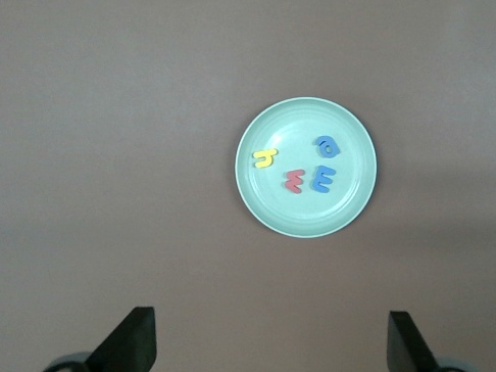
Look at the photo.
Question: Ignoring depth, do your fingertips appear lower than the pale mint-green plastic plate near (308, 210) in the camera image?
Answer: Yes.

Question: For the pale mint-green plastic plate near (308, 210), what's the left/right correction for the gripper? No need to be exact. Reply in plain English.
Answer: Probably 1 inch right.

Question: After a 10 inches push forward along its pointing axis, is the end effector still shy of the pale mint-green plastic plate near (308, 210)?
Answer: yes

